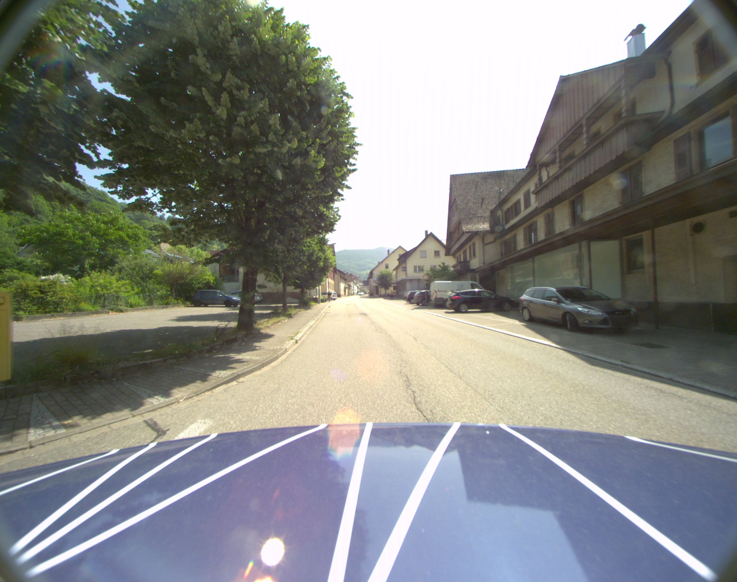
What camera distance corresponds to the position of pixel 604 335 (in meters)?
8.20

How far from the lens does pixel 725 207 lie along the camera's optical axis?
21.4ft

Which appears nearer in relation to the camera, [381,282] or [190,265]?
[190,265]

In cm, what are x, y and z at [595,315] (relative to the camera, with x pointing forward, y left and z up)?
(787, -687, -66)

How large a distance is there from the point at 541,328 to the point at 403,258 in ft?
146

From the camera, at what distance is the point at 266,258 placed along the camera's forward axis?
7.62m

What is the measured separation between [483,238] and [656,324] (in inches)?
677

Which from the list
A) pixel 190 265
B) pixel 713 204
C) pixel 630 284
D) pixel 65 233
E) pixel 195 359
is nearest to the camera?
pixel 195 359

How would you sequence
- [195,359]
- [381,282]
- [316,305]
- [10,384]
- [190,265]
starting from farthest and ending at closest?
[381,282] → [316,305] → [190,265] → [195,359] → [10,384]

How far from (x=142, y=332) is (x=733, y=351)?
16707 mm

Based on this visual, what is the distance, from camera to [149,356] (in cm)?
622

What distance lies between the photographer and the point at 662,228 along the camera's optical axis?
8.54 meters

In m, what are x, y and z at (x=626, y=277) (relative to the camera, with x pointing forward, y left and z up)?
(10.29, -10.20, 0.65)

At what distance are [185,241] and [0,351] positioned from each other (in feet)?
20.8

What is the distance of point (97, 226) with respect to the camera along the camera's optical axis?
32203mm

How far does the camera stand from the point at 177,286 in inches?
897

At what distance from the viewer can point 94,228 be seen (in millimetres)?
31900

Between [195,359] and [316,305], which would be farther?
[316,305]

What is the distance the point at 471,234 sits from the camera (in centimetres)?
2433

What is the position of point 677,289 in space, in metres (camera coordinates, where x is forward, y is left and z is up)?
(8.37, -9.93, 0.15)

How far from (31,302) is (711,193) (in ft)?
77.2

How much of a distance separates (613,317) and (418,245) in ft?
134
